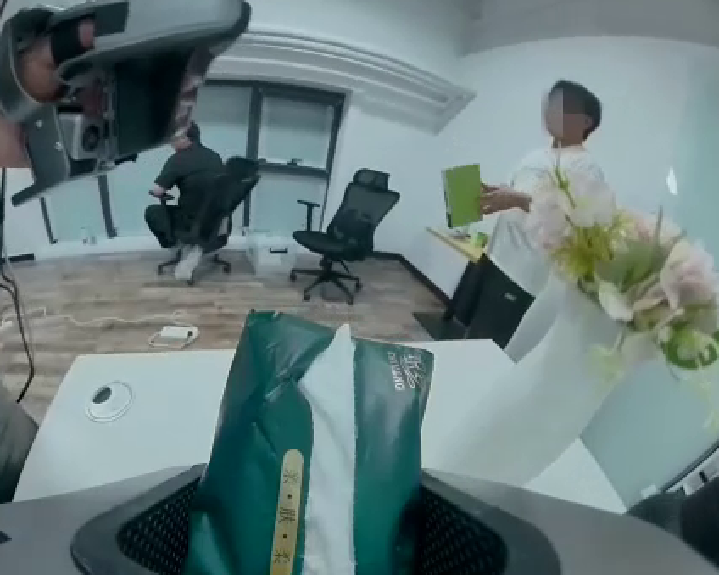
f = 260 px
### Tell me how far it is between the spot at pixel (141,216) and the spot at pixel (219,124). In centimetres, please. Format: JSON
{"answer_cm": 136.9}

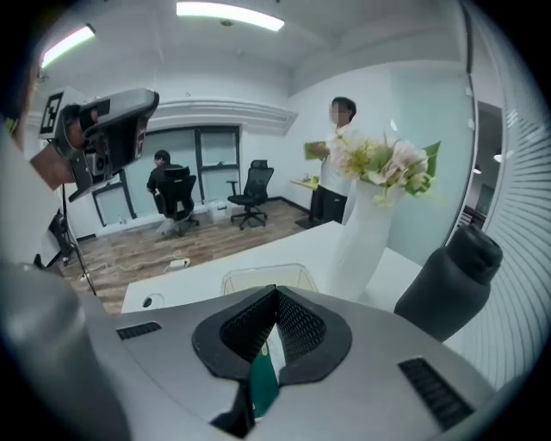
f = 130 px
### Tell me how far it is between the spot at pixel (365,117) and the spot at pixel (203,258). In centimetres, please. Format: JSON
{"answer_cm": 279.4}

